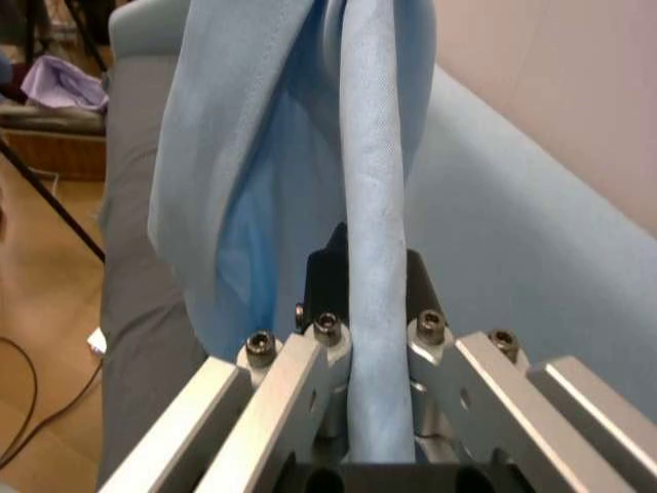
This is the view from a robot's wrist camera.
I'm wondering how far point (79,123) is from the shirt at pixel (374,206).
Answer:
159.4 centimetres
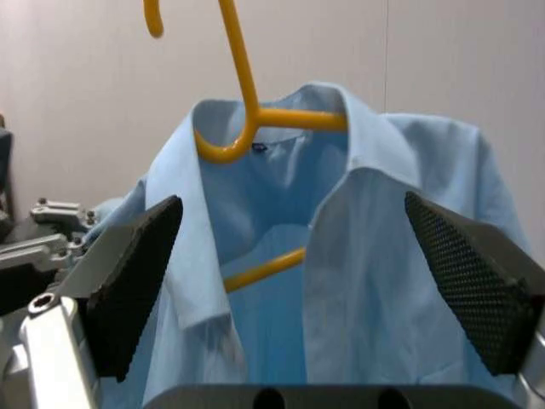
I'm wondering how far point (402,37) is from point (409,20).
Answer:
2.2 centimetres
